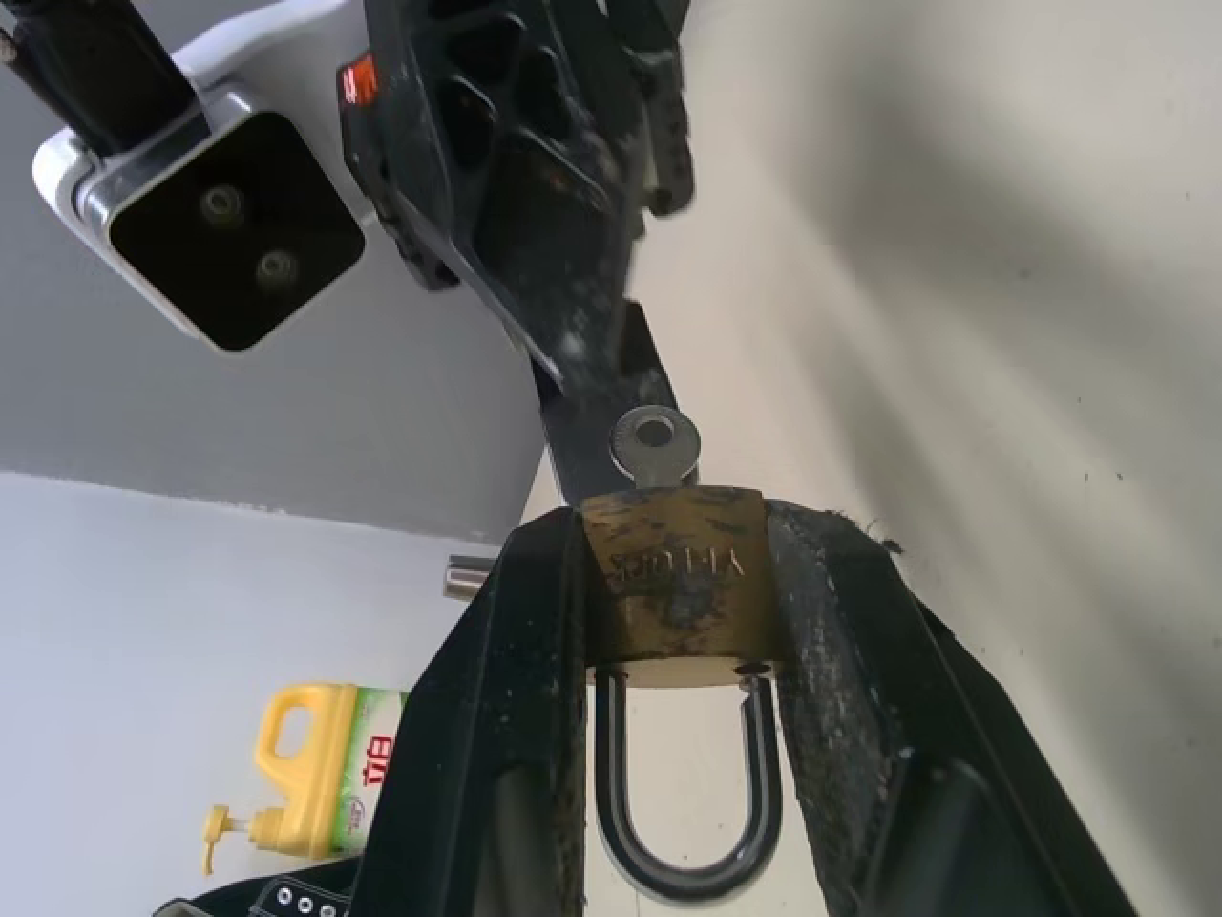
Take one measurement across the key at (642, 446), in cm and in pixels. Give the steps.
Actual size ≈ 1.2 cm
Edges: (611, 446), (699, 446)
Apparent size = 699 - 611 = 88 px
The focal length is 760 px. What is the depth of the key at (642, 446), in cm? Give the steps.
Depth = focal length * actual size / apparent size = 760 * 1.2 / 88 = 10.4 cm
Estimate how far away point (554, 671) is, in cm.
6.5
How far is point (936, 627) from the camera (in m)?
0.07
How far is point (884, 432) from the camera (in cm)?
21.1
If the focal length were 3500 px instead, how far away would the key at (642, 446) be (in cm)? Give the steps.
Depth = focal length * actual size / apparent size = 3500 * 1.2 / 88 = 47.7 cm
